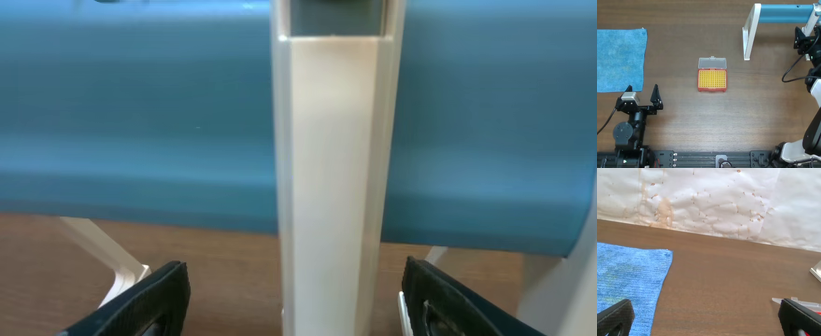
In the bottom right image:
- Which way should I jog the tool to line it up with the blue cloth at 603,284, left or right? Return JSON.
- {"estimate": "left"}
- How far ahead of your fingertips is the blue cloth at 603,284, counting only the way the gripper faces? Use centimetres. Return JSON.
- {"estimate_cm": 16.2}
